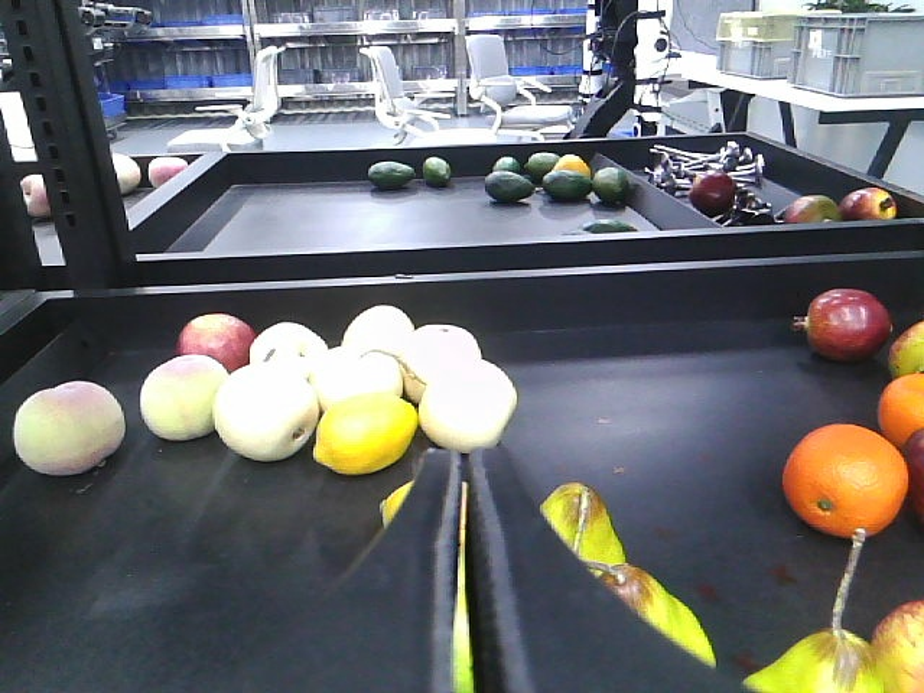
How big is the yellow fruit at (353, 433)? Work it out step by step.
Physical span ~ 8.0 cm
Edge pixels: (316, 433), (413, 433)
Apparent span = 413 - 316 = 97 px
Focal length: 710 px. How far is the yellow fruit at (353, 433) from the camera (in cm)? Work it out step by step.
Depth = focal length * physical span / apparent span = 710 * 8.0 / 97 = 58.6 cm
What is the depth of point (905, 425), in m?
0.553
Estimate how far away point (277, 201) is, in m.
1.437
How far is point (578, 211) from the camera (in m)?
1.322
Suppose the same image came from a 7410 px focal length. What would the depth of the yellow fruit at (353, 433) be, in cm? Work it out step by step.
Depth = focal length * physical span / apparent span = 7410 * 8.0 / 97 = 611.1 cm
